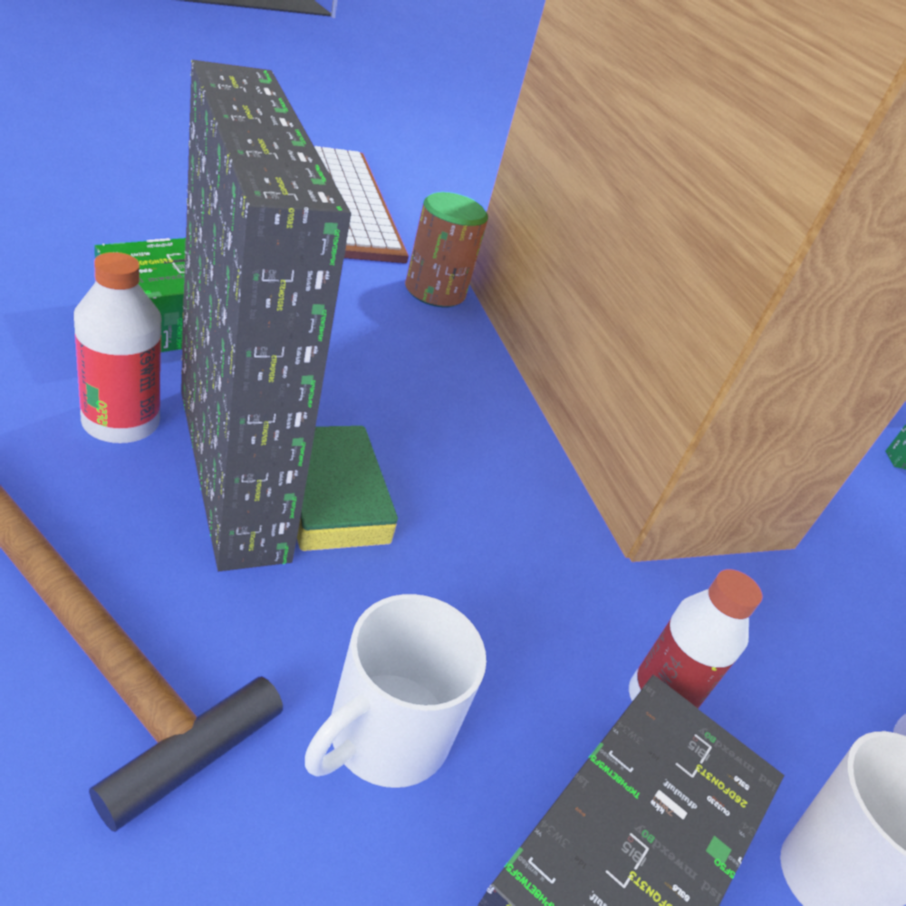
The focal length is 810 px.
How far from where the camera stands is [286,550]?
1.938 feet

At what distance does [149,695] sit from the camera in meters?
0.472

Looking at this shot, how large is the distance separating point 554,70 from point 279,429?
1.642ft

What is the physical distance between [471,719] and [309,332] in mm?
274

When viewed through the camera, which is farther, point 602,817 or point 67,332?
point 67,332

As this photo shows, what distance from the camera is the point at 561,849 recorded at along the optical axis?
16.67 inches

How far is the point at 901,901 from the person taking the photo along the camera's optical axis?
0.454 m

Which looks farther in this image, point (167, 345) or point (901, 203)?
point (167, 345)

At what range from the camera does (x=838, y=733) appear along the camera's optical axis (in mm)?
606

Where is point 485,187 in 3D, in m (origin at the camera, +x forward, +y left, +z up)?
(1.246, -0.049, 0.408)

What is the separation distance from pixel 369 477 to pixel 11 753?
0.304m

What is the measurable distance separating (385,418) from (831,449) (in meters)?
0.386

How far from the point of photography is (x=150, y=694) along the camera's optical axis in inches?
18.61

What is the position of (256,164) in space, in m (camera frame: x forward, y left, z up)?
(0.442, 0.107, 0.157)

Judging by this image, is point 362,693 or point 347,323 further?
point 347,323

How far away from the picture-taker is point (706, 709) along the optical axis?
1.945 feet

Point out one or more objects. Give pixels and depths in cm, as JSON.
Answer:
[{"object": "bottle", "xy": [702, 639], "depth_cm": 51.9}]

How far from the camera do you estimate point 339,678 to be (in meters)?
0.540
